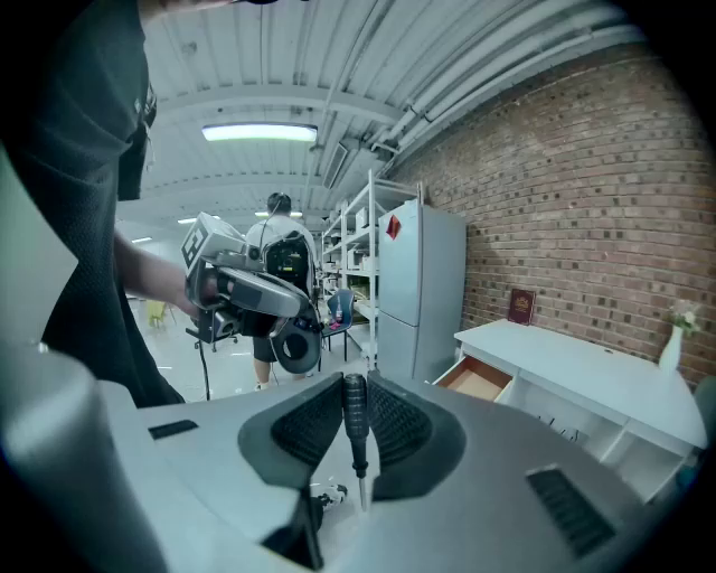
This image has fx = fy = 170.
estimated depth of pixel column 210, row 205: 3.18 metres.
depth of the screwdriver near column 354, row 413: 0.10 metres.
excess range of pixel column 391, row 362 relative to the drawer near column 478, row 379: 0.68 metres.
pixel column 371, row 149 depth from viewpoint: 1.76 metres.
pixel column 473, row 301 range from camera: 1.23 metres.
